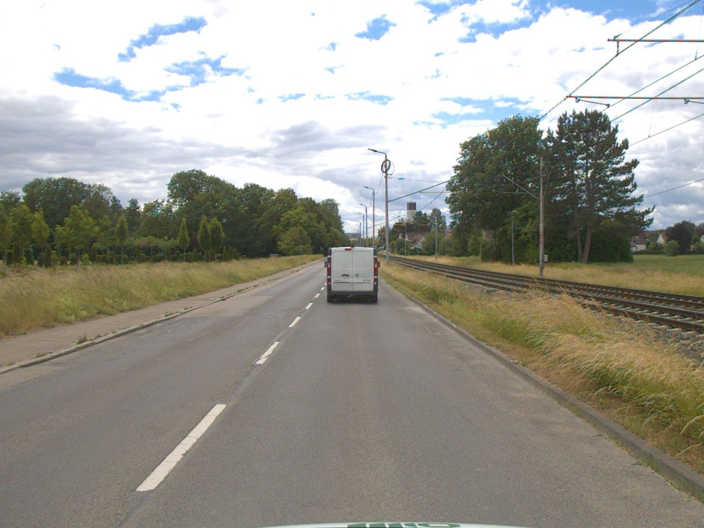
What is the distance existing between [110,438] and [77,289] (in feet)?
49.2

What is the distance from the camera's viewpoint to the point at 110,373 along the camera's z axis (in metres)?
10.4

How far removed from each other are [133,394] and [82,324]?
1013 centimetres

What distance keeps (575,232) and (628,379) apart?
68553 millimetres

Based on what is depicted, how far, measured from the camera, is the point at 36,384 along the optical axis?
32.0 ft

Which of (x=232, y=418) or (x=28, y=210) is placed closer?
(x=232, y=418)

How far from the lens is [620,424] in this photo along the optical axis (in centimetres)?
641

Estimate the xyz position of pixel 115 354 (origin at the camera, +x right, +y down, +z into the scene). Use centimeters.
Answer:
(-415, 152, 1257)

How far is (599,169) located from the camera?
73.1 m

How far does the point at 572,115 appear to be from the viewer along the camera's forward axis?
2987 inches

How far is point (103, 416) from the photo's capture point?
7.43 m

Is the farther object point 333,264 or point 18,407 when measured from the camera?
point 333,264

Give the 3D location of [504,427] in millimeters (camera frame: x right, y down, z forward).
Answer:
(1452, 1485, 6752)

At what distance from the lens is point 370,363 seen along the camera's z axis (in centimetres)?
1098

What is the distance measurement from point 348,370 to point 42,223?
52488 mm

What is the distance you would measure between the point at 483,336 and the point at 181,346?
571 cm

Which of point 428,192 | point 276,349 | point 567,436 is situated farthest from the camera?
point 428,192

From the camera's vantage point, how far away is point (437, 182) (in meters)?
53.2

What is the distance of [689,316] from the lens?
59.9 ft

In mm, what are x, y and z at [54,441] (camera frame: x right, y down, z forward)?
(-2630, 1496, 6358)

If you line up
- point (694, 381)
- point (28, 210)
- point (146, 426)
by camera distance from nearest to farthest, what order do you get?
point (694, 381) < point (146, 426) < point (28, 210)

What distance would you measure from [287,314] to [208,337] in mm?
5513

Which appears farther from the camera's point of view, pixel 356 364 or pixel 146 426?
pixel 356 364
